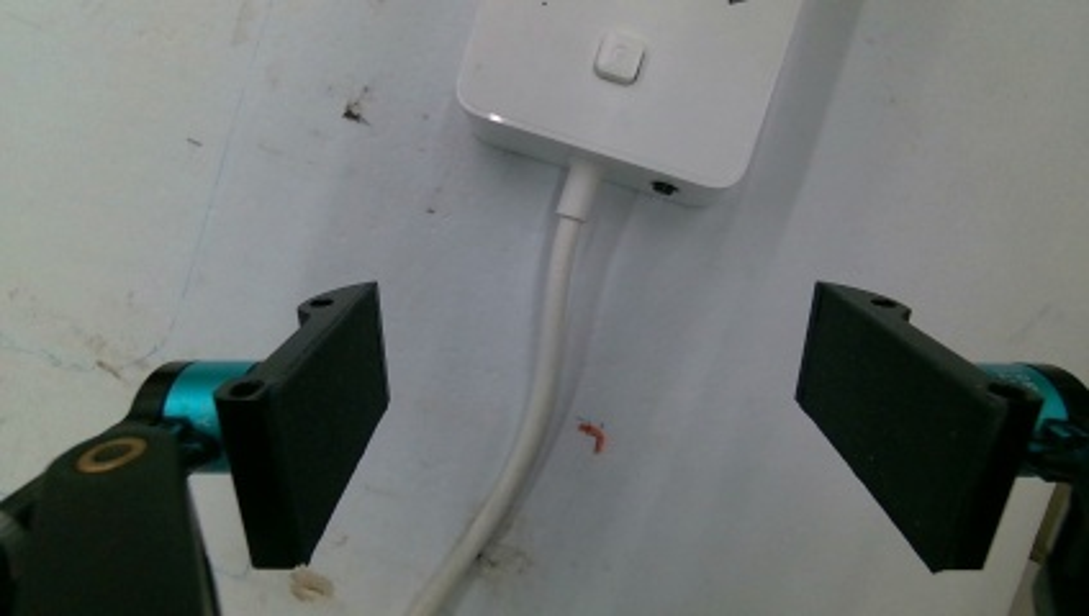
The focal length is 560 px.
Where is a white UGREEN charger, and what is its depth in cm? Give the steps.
Pixel: (625, 83)
Endpoints: (463, 102), (766, 102)
Span in pixels = 766 - 463 = 303 px
Actual span ~ 8.4 cm
Distance from the camera = focal length * actual span / span in pixels = 560 * 8.4 / 303 = 15.5 cm
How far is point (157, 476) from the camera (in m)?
0.061
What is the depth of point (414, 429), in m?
0.190
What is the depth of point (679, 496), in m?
0.185
